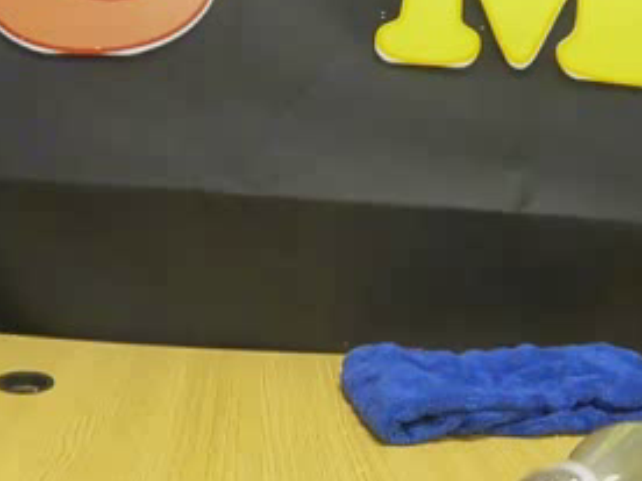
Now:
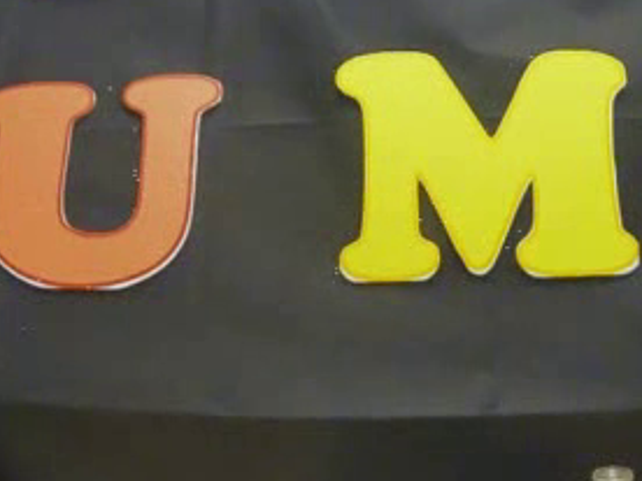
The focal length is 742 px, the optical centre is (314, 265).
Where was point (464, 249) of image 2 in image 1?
[505, 41]
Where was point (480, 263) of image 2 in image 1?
[520, 57]
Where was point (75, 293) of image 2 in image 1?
[79, 59]
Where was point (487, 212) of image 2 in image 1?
[530, 8]
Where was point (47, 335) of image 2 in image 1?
[42, 105]
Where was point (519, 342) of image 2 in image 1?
[552, 143]
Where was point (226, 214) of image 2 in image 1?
out of view
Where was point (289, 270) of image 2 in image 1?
[319, 46]
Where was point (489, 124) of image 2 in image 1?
out of view
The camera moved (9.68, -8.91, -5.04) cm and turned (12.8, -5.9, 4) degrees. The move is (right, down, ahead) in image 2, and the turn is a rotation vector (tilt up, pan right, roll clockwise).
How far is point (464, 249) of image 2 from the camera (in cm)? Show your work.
Match in image 1: (505, 41)
Lens distortion: too large to triangulate
Depth by eye: about 77.8 cm
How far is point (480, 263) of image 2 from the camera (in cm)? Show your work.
Match in image 1: (520, 57)
Lens distortion: too large to triangulate
Depth by eye: about 77.5 cm
